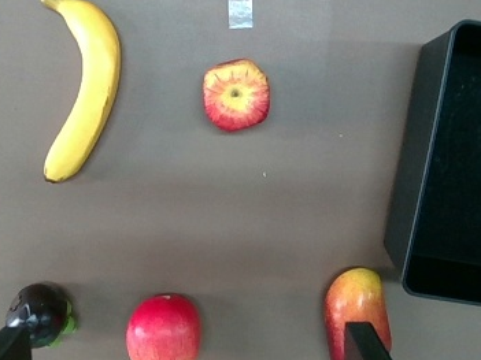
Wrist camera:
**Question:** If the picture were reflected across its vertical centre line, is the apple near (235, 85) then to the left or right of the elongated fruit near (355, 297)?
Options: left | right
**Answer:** right

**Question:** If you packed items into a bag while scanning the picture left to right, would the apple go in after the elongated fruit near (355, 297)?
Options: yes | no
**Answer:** no

